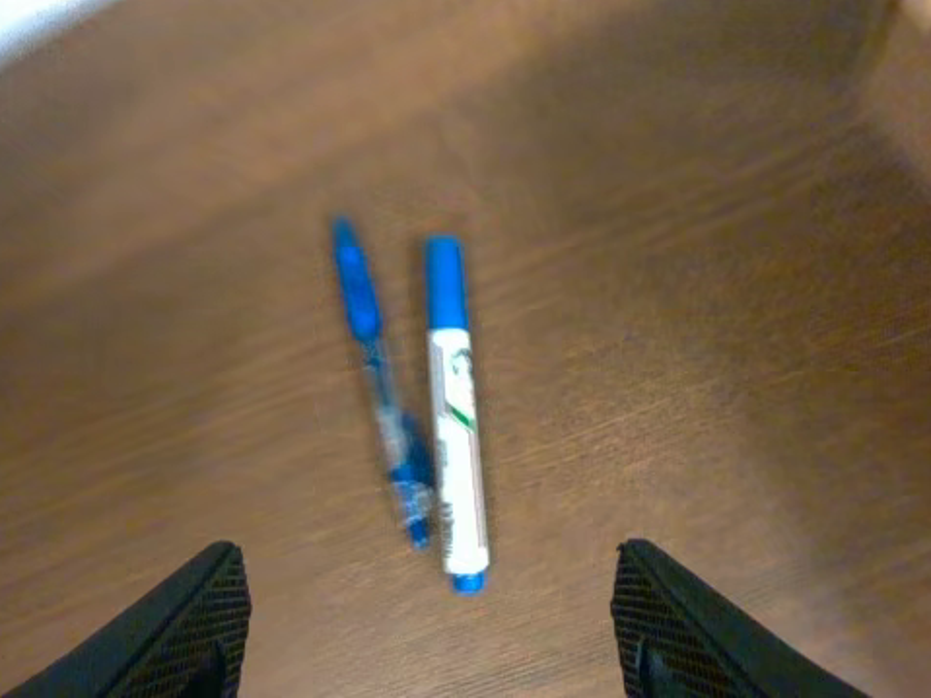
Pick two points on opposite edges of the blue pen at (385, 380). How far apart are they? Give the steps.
True size ≈ 14.0 cm
Edge pixels: (343, 219), (428, 540)
Apparent size = √((428 − 343)² + (540 − 219)²) = 332 px
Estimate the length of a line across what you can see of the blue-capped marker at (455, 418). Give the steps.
True size ≈ 13.9 cm
Edge pixels: (442, 237), (469, 594)
Apparent size = √((469 − 442)² + (594 − 237)²) = 358 px
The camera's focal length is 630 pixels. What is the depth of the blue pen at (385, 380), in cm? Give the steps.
Distance from the camera = focal length × true size ÷ apparent size = 630 × 14.0 ÷ 332 = 26.6 cm
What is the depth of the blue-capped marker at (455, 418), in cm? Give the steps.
Distance from the camera = focal length × true size ÷ apparent size = 630 × 13.9 ÷ 358 = 24.5 cm
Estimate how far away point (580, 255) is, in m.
0.255
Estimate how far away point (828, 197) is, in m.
0.234
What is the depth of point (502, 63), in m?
0.273
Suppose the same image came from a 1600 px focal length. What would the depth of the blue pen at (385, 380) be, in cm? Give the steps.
Distance from the camera = focal length × true size ÷ apparent size = 1600 × 14.0 ÷ 332 = 67.5 cm
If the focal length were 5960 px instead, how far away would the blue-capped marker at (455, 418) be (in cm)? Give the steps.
Distance from the camera = focal length × true size ÷ apparent size = 5960 × 13.9 ÷ 358 = 231.4 cm
